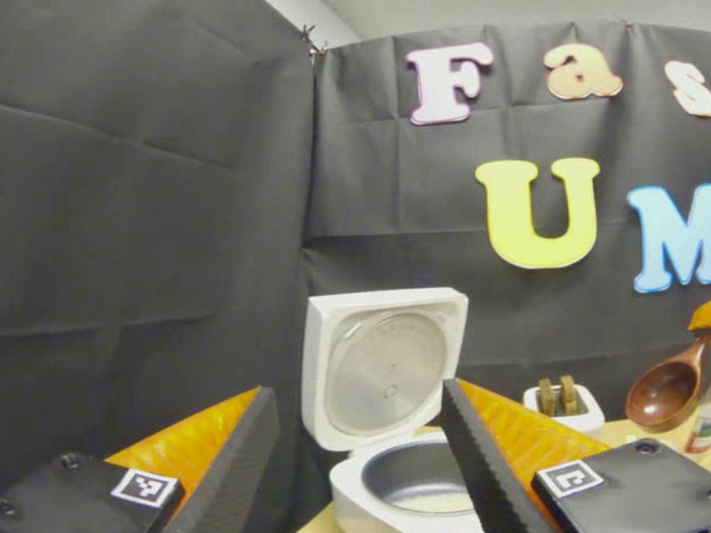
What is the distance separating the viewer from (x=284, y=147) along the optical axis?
1.076m

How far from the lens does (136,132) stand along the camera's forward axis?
0.613 metres

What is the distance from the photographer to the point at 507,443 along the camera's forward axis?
98 mm

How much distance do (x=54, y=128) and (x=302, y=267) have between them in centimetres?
84.5

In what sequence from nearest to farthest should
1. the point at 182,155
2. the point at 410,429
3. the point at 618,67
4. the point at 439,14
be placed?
the point at 410,429 → the point at 182,155 → the point at 618,67 → the point at 439,14

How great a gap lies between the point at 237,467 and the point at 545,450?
0.095m

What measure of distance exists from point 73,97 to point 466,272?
42.41 inches

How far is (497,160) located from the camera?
1.019 m

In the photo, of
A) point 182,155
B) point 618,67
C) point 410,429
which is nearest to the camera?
point 410,429

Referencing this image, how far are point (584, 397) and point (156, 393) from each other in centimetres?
86.2

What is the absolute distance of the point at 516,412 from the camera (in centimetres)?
11.6

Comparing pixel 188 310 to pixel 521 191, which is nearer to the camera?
pixel 188 310

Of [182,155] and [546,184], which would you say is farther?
[546,184]

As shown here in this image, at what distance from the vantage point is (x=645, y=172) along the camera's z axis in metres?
0.818

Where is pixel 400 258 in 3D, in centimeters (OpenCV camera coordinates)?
(13.5, -2.6, 110.2)

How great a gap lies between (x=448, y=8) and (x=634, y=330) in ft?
9.069

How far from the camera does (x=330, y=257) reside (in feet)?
3.886

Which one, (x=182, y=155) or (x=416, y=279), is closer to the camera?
(x=182, y=155)

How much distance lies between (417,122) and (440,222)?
1.331ft

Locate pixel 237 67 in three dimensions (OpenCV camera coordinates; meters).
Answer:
(-0.339, -0.640, 0.871)

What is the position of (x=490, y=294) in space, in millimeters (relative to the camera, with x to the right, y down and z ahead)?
(382, 96, 996)

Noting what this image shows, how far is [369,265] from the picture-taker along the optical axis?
3.722 feet

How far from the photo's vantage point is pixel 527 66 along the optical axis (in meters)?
0.992
